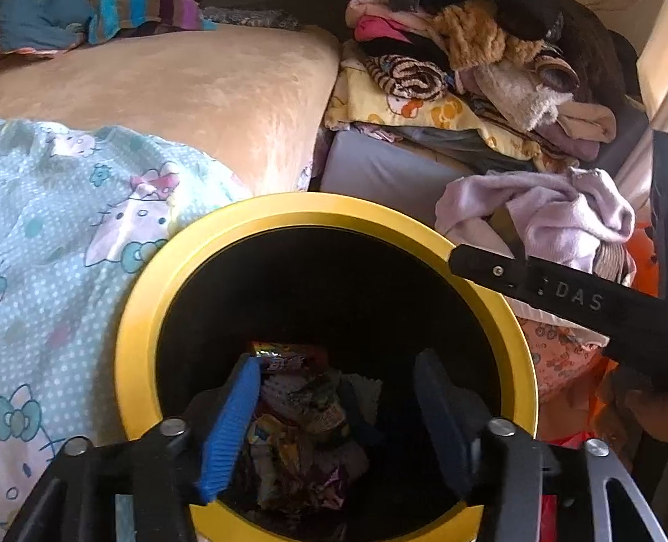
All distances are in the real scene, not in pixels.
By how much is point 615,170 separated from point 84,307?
3.851 feet

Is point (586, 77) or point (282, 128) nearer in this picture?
point (282, 128)

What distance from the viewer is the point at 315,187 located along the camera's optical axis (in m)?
1.010

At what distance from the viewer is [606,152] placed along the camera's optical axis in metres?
0.718

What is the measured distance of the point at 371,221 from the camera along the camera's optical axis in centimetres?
28.0

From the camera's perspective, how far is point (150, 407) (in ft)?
0.465

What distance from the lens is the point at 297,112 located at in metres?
0.582

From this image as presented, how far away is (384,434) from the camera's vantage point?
330 millimetres

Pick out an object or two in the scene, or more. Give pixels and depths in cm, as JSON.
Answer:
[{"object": "wrappers", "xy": [305, 443], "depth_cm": 31.4}, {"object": "bin", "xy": [138, 371], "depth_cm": 14.9}]

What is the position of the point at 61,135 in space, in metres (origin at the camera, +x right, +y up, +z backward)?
(-0.293, 0.149, -0.261)

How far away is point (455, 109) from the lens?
2.678ft

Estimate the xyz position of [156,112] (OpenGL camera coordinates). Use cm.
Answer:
(-24.3, 22.0, -38.9)

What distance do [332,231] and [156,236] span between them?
0.459 ft

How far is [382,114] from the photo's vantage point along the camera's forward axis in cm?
83.6

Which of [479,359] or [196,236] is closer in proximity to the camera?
[196,236]

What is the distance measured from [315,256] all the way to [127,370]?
0.185 m

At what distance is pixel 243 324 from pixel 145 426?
186 millimetres

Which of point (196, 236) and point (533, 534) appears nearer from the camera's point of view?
point (533, 534)
